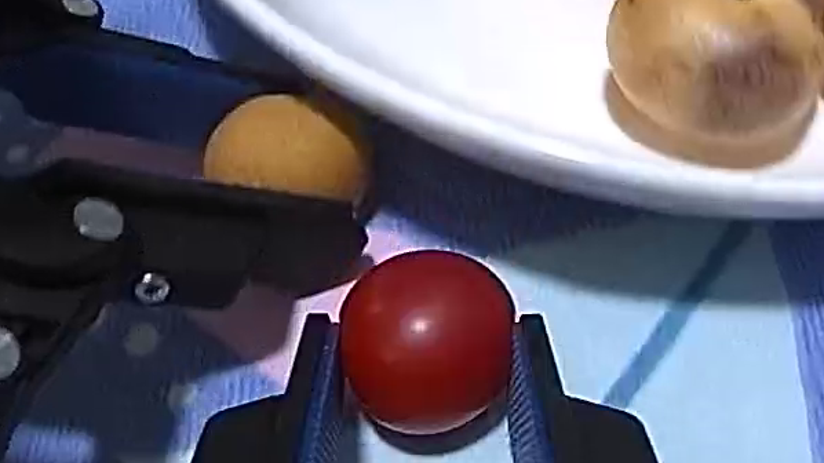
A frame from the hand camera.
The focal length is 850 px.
Question: Is the plate located at (x=471, y=42) positioned nearer to the camera than the red cherry tomato located at (x=425, y=328), or farther away from it? Answer with closer or farther. Answer in JSON.
Answer: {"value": "farther"}

Question: Please say whether the red cherry tomato located at (x=425, y=328) is narrow enough for gripper fingers that open to 5 centimetres. Answer in JSON.
Answer: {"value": true}

Question: Down or up: in the picture, where is the plate located at (x=471, y=42) compared with the red cherry tomato located at (x=425, y=328)? Answer in JSON.
Answer: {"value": "up"}

